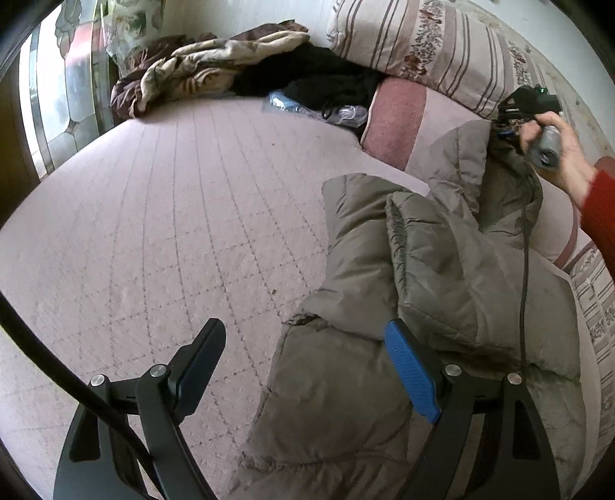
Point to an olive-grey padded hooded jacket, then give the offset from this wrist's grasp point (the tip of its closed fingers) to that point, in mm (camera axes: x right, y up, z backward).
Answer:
[441, 277], offset (92, 22, -11)

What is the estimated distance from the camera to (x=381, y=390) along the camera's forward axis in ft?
0.39

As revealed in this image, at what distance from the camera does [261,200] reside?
269 millimetres

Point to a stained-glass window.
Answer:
(69, 96)

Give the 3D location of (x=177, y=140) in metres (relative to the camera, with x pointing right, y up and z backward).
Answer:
(-0.218, 0.199, -0.323)

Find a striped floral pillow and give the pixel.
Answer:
[430,50]

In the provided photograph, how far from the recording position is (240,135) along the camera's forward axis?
1.176 ft

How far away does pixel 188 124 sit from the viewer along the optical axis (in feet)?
1.18

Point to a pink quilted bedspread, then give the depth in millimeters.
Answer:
[173, 215], 226 millimeters

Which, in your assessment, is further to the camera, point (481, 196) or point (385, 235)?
point (481, 196)

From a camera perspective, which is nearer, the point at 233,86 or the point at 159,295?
the point at 159,295

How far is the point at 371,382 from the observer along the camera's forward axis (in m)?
0.12

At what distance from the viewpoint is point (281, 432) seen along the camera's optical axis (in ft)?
0.31

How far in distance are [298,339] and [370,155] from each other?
1.567ft

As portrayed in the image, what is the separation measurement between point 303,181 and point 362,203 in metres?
0.13

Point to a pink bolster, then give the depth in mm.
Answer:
(396, 115), 424 mm

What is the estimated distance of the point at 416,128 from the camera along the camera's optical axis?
414 millimetres

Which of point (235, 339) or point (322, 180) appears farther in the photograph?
point (322, 180)

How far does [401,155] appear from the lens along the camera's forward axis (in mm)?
456

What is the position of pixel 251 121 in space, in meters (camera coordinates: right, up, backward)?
(-0.107, 0.265, -0.398)

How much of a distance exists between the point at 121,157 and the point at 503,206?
700 millimetres

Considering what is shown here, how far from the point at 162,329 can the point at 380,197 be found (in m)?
0.22
